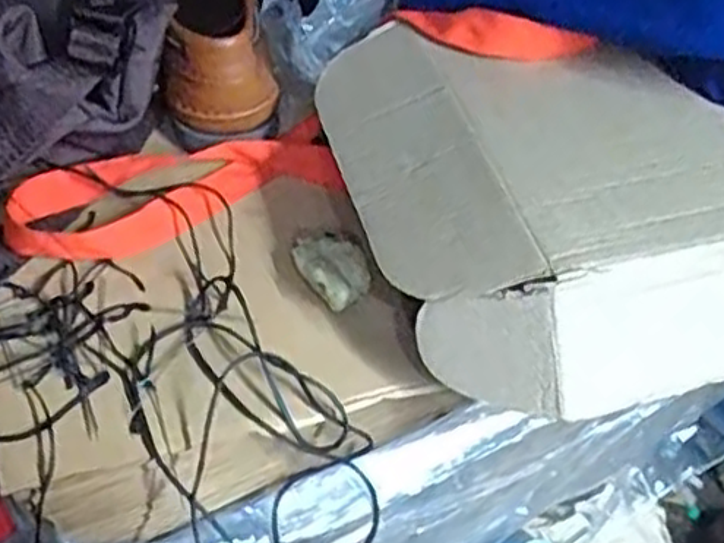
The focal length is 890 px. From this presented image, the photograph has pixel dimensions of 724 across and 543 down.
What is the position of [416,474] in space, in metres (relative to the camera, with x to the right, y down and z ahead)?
(0.028, 0.105, 0.457)

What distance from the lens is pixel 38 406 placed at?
0.41 m

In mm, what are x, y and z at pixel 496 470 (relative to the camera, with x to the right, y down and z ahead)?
(74, 110, 491)

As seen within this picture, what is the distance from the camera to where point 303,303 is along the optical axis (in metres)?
0.47

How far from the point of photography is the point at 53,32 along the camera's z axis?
471mm

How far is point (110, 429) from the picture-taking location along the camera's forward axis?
41.1 cm

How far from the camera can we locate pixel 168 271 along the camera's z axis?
0.46 meters

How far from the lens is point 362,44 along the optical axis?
504mm

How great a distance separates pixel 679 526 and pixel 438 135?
61.7 centimetres

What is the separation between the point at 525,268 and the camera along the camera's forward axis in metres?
0.40

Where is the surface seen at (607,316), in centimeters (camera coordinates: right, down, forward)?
(11.0, 2.0, 40.2)

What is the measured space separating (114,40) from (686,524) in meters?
0.73

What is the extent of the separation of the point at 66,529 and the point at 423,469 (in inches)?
6.96

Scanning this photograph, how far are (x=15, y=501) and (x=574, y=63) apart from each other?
35.3cm

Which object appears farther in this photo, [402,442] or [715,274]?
[402,442]

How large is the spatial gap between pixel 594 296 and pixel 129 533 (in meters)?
0.24

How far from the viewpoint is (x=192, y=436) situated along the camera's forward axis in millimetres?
410

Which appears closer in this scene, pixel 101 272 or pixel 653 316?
pixel 653 316

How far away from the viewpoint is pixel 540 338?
399mm

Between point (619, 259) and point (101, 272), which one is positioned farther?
point (101, 272)

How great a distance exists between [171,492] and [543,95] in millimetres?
273
